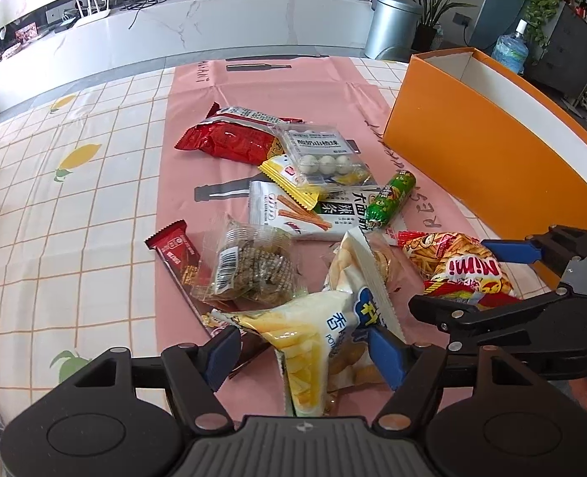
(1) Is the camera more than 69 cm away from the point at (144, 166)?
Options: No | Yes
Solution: No
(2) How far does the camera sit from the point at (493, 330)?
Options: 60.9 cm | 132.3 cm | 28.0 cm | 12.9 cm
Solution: 12.9 cm
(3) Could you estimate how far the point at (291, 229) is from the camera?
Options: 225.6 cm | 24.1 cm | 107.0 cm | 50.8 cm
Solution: 24.1 cm
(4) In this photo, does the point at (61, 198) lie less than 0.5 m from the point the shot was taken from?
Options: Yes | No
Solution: Yes
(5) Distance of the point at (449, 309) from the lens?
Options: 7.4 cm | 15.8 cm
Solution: 15.8 cm
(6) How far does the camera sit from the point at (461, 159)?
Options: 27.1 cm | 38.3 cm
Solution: 27.1 cm
